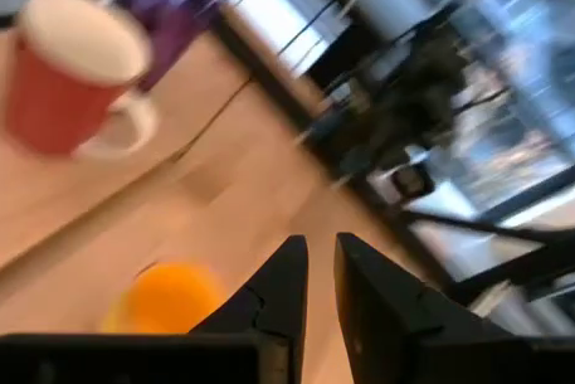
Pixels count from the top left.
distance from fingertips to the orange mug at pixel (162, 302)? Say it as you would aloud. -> Twenty-nine centimetres.
